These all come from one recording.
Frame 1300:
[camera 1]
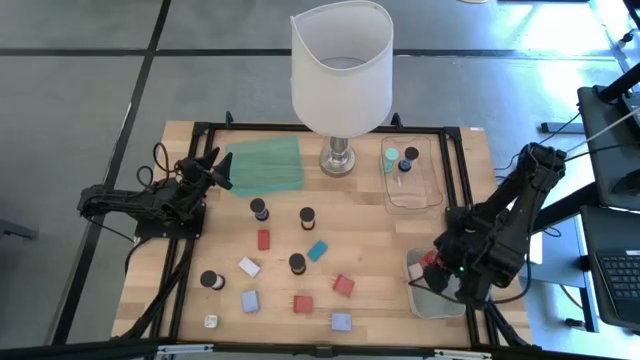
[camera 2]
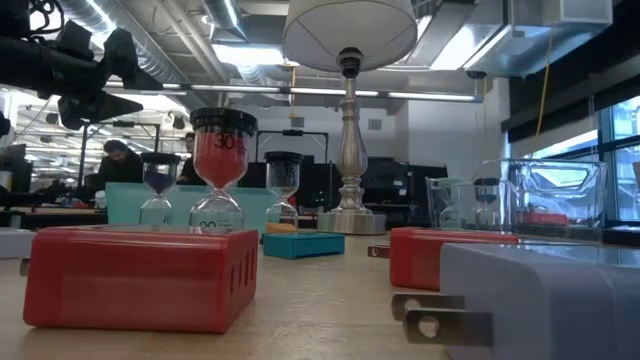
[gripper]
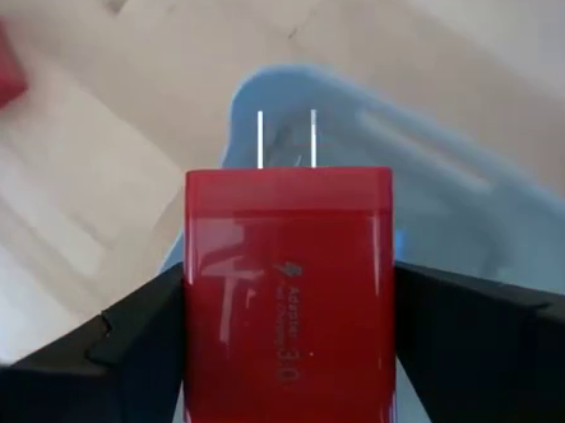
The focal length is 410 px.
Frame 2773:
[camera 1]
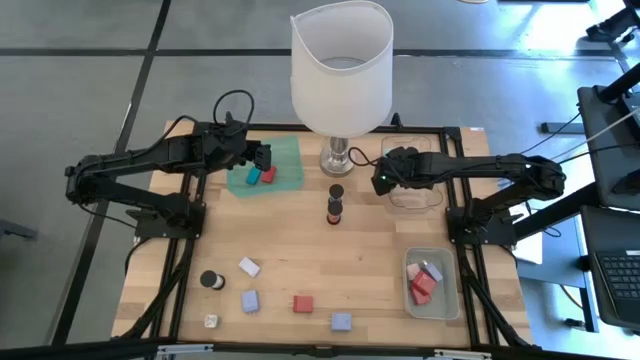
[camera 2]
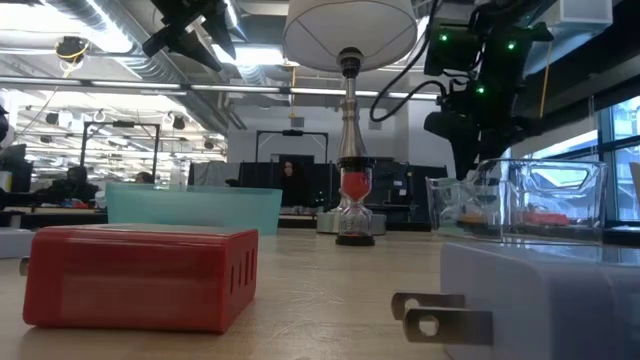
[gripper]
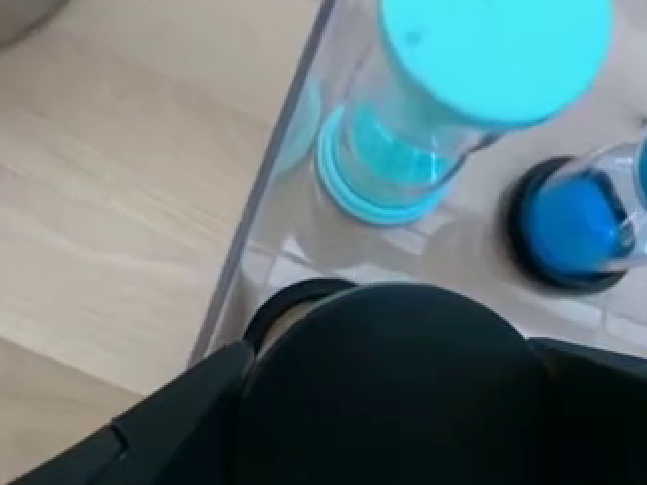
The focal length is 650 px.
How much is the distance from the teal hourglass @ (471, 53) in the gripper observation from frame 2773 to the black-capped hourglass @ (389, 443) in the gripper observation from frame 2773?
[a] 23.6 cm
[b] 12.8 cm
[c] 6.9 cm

[c]

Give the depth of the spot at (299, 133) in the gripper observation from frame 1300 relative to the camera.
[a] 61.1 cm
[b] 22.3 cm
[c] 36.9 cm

[b]

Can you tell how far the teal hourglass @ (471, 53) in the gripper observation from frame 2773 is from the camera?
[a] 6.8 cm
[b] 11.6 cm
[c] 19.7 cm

[b]

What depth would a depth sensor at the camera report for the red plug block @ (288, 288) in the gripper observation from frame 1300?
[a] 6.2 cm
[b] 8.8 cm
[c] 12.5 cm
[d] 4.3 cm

[b]

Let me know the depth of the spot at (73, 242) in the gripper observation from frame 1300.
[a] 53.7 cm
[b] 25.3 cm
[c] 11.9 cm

[b]

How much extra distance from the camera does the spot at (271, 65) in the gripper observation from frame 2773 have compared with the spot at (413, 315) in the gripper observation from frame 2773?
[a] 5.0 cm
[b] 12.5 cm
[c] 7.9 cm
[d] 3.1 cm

[b]

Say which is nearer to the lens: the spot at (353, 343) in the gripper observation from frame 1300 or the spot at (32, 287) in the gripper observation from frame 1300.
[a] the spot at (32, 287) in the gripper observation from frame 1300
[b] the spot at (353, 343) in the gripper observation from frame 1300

[b]

